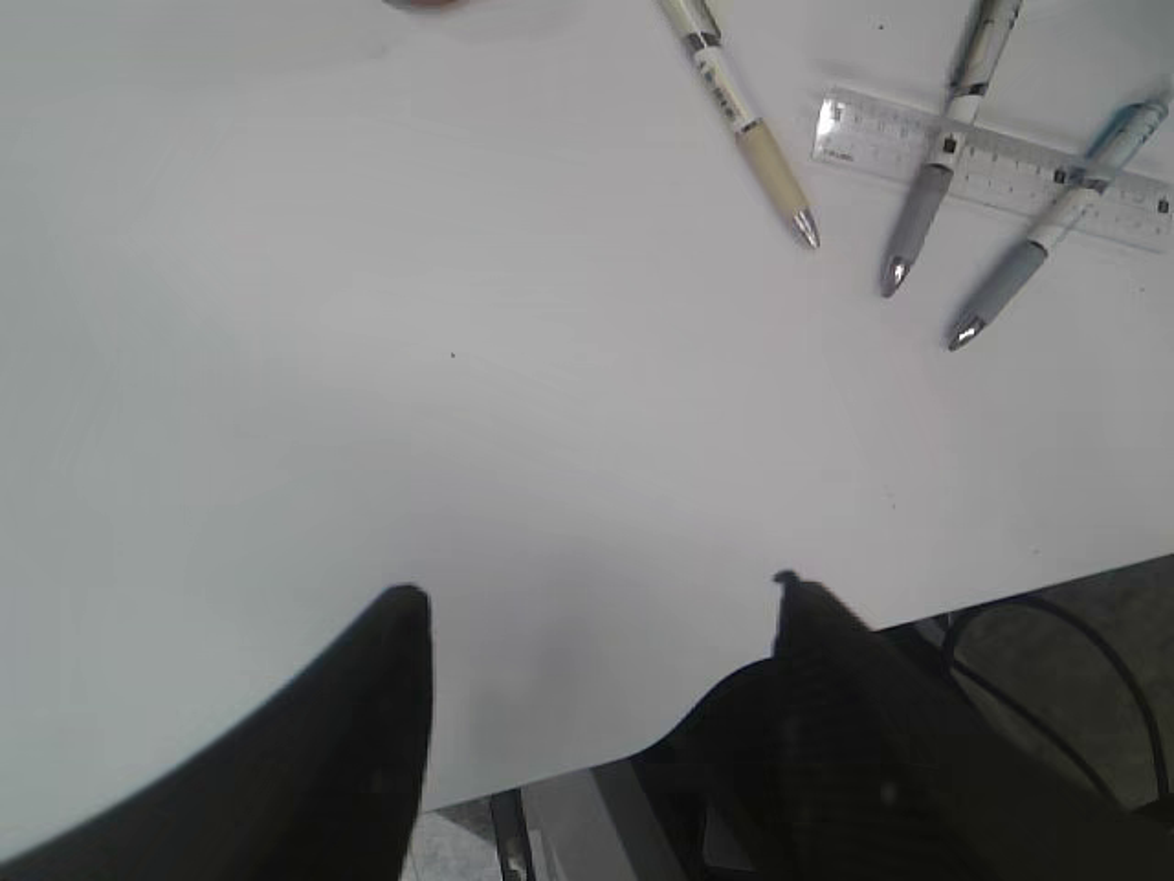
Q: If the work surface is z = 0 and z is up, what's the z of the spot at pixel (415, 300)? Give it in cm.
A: About 0.0 centimetres.
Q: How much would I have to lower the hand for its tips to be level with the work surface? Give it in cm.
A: About 23.2 centimetres.
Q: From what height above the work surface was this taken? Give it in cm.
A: About 34.9 centimetres.
